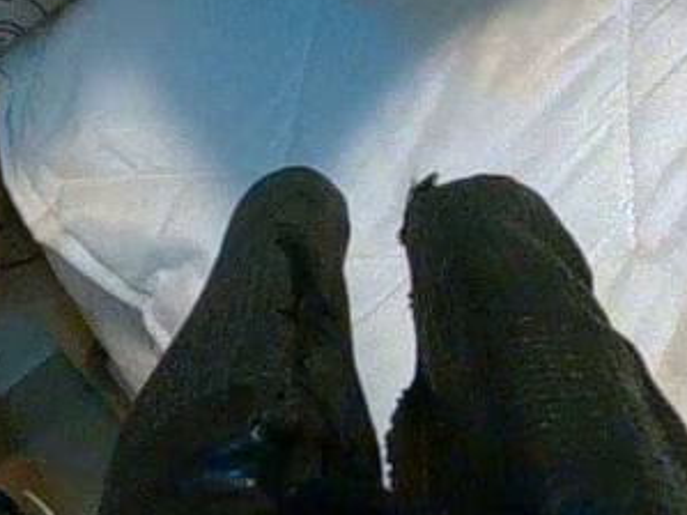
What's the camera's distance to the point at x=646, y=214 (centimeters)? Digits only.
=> 26.1
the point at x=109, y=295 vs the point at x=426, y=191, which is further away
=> point at x=109, y=295
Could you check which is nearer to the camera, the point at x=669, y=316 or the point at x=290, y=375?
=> point at x=290, y=375
